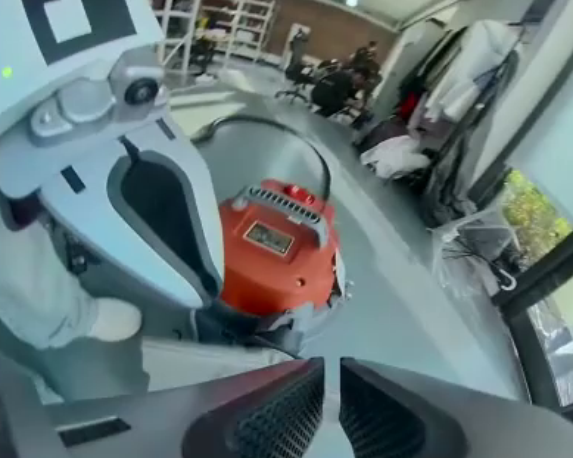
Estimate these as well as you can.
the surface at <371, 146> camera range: 157 centimeters
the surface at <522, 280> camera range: 76 centimeters
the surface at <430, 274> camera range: 89 centimeters
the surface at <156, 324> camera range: 54 centimeters
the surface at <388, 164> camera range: 146 centimeters
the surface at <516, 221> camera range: 96 centimeters
